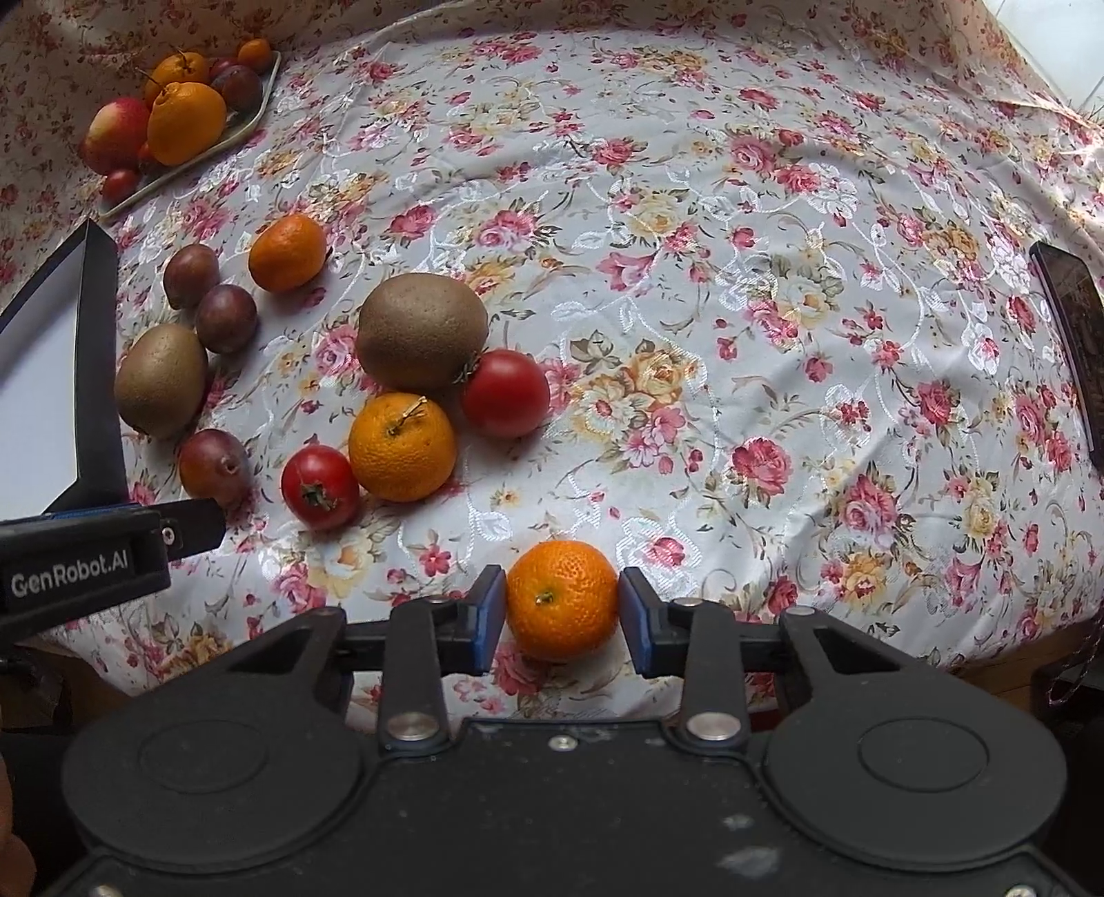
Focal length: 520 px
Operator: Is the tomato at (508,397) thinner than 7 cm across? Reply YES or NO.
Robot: YES.
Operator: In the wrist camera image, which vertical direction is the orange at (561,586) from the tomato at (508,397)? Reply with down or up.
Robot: Down.
